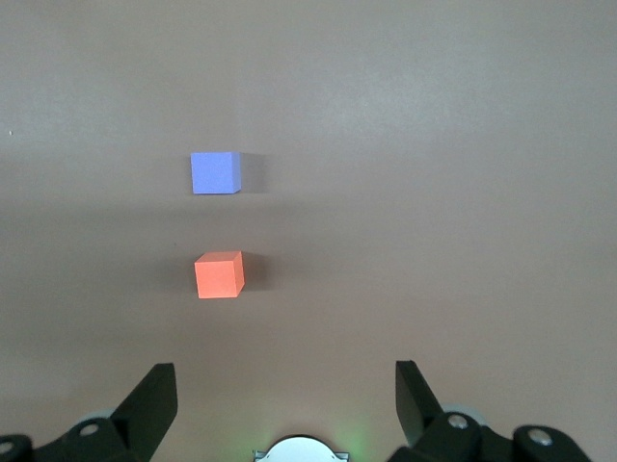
Determine the left-right offset of the blue block located at (217, 175) from the fingertips.
left: 0.122m

Is the separation between the orange block located at (219, 271) and the tool tip below 0.6m? Yes or no?
yes

how far do I still have to push forward to be even with the blue block located at (217, 175)
approximately 0.396m

which way in the cam pic up or down so the jaws face the blue block located at (217, 175)
up

